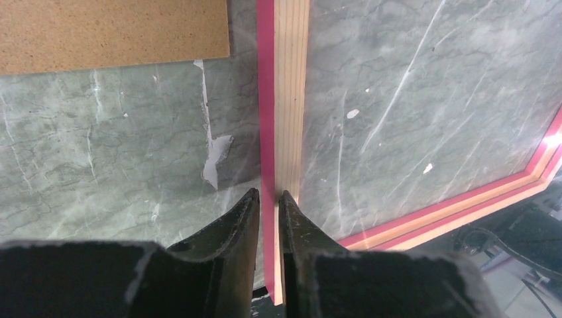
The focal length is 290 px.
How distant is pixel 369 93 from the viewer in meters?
0.166

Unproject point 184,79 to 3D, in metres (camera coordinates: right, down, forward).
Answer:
(-0.040, -0.034, 0.120)

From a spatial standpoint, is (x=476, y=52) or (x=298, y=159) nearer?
(x=298, y=159)

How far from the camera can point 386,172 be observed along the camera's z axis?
212 millimetres

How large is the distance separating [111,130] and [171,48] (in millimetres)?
43

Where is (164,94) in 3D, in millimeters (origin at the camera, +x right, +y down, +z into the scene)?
(-49, -28, 120)

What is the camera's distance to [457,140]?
0.758 feet

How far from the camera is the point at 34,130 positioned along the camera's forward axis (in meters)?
0.107

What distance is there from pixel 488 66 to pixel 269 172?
17.7 centimetres

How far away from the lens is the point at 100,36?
0.318 ft

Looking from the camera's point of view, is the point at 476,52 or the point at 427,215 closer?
the point at 476,52

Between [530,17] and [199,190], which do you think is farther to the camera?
[530,17]

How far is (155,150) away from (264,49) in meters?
0.067

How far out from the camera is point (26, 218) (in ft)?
0.399

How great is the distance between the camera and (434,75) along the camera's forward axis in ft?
0.596

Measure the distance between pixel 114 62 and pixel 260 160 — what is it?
0.270ft

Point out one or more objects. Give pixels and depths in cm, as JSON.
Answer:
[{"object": "brown backing board", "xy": [113, 34], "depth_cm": 9.8}]

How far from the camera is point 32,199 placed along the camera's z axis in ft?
0.389
